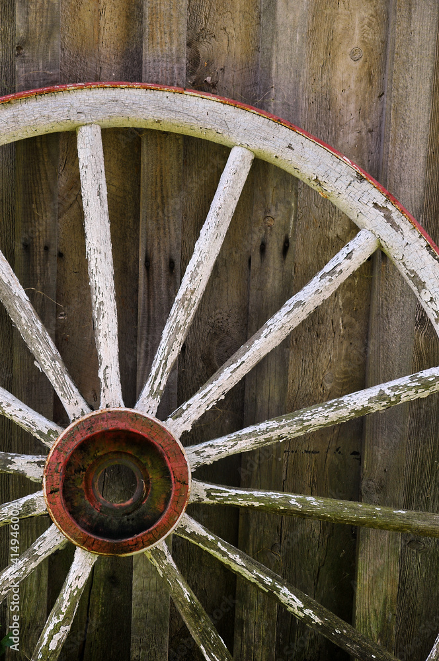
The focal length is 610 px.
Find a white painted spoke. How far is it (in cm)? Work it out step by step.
Position in the image: (99, 261)
Edge pixels: (87, 124), (113, 406)
Apparent size = √((113 − 87)² + (406 − 124)²) = 283 px
Physical size ≈ 41.0 cm
Depth = focal length × physical size ÷ apparent size = 610 × 41.0 ÷ 283 = 88.4 cm
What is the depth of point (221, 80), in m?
1.01
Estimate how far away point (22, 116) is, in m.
0.88
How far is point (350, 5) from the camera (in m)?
1.02
